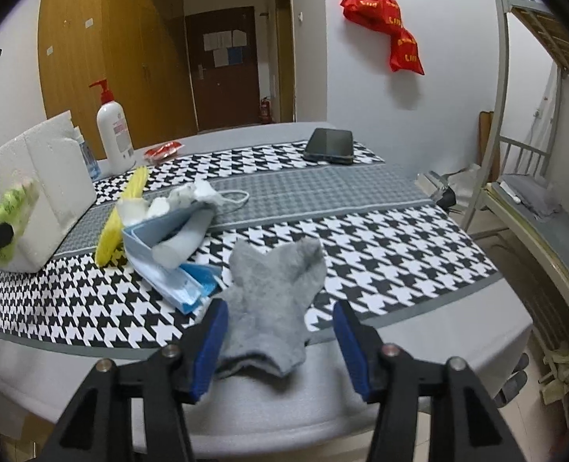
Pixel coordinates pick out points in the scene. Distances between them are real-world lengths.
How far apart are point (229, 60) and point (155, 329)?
3961 mm

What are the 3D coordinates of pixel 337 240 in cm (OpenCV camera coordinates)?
(4.7, 0.8, 21.0)

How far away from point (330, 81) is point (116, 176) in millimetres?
1185

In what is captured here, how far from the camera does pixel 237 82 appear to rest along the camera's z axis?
320.2cm

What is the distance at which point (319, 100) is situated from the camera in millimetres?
1307

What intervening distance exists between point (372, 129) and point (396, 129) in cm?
18.4

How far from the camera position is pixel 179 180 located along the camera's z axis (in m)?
0.327

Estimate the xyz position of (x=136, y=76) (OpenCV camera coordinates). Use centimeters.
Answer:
(-113.0, -121.5, 131.3)

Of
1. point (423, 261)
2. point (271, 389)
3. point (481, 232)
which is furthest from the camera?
point (481, 232)

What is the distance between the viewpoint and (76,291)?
0.164 m

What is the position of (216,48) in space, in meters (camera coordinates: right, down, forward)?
(-1.013, -2.799, 2.779)

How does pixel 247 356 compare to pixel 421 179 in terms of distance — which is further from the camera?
pixel 421 179

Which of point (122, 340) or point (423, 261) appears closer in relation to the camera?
point (122, 340)

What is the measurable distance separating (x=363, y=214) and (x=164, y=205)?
0.630 feet

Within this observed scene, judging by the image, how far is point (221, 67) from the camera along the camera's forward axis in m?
2.998

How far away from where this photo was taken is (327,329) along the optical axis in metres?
0.142

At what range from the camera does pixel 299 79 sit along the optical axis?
1.642m

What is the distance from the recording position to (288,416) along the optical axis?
0.099 m

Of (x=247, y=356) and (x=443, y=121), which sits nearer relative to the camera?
(x=247, y=356)

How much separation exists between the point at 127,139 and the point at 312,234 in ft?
1.386

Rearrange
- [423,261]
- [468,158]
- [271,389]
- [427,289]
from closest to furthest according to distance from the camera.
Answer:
[271,389], [427,289], [423,261], [468,158]

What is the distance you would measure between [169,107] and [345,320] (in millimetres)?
2799

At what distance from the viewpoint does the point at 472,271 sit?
170 millimetres
